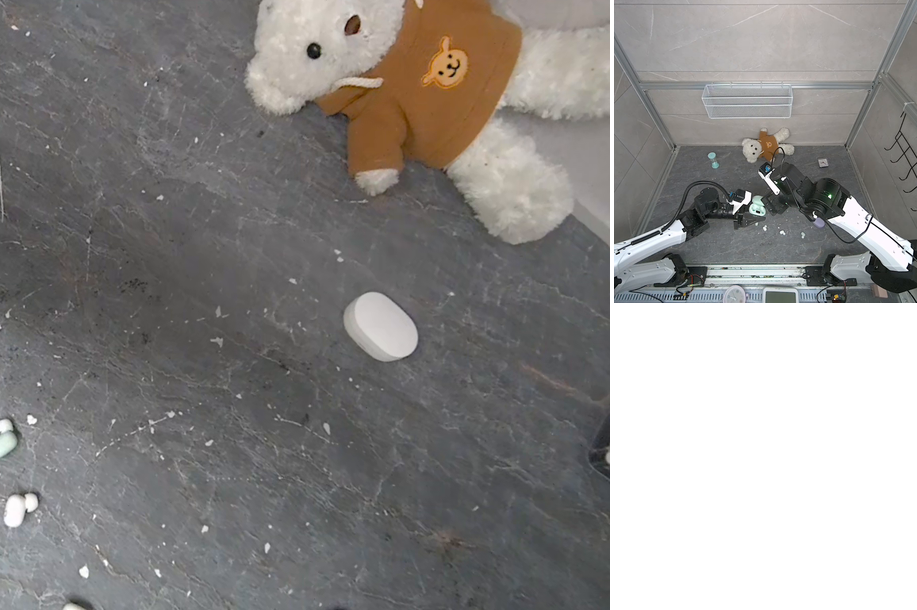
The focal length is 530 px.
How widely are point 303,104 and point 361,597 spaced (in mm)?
420

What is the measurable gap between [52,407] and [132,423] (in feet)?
0.213

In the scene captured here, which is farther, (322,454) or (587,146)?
(587,146)

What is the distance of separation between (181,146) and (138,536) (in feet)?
1.080

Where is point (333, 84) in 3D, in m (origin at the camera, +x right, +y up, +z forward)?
(0.019, 0.185, 0.531)

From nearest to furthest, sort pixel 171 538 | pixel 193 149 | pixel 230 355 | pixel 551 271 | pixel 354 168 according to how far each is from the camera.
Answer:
pixel 171 538 → pixel 230 355 → pixel 193 149 → pixel 354 168 → pixel 551 271

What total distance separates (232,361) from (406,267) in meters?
0.195

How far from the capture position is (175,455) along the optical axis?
415mm

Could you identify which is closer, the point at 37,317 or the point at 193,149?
the point at 37,317

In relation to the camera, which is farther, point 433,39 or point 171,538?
point 433,39

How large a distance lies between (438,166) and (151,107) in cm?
27.3

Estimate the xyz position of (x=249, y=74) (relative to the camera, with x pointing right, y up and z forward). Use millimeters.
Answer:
(-57, 211, 546)

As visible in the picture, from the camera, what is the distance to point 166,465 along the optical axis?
1.344ft

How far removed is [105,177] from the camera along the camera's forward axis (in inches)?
18.12

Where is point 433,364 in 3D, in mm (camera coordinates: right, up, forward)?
(102, -51, 544)

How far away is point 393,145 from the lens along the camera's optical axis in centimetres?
54.6

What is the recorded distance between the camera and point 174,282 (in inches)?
18.09

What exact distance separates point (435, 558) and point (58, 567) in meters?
0.302

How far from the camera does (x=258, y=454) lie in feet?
1.466

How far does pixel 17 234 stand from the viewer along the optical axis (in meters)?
0.408

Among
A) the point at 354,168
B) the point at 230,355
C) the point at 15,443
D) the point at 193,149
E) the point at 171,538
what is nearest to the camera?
the point at 15,443

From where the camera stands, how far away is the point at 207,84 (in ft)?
1.763

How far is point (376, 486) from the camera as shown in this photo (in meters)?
0.484
